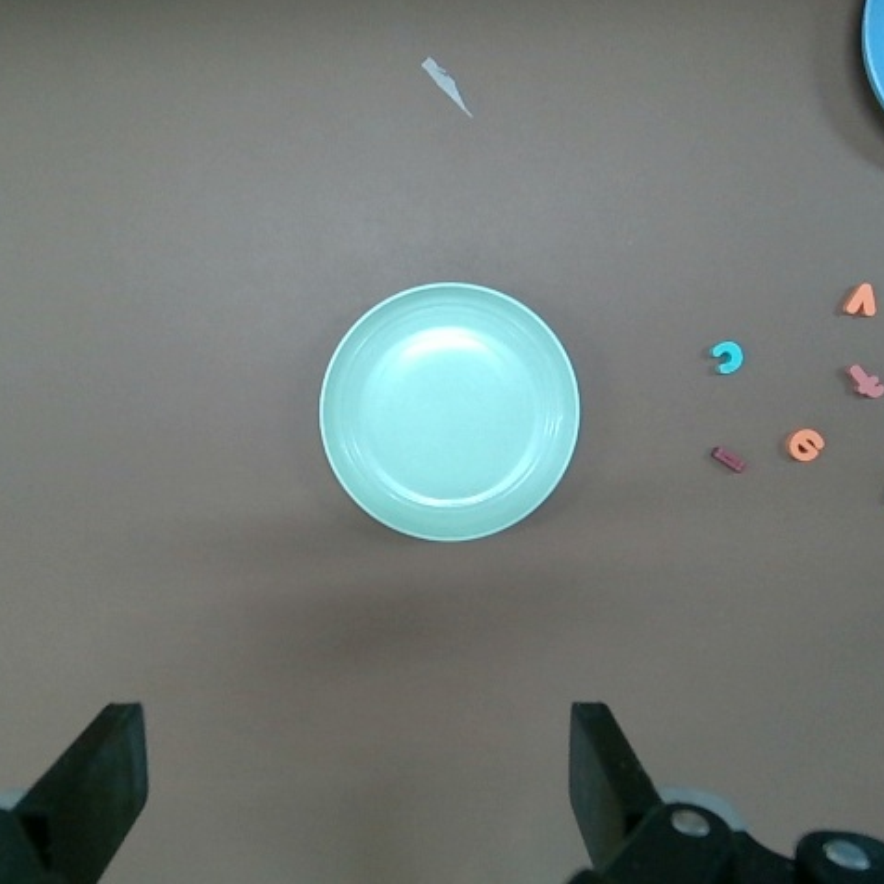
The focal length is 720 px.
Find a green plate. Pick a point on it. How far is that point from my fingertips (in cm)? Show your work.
Where the fingertips would meet: pixel (359, 718), depth ≈ 16.4 cm
Green plate: pixel (450, 402), depth ≈ 56.5 cm
Forward = object depth - fingertip depth = 56.5 - 16.4 = 40.1 cm
Right of the fingertips ≈ 4.6 cm
Down from the fingertips ≈ -9.7 cm
Straight-line distance = √(forward² + right² + down²) = √(40.1² + 4.6² + (-9.7)²) = 41.5 cm
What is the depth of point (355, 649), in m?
0.595
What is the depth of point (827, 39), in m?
0.537
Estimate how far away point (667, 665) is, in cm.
59.7
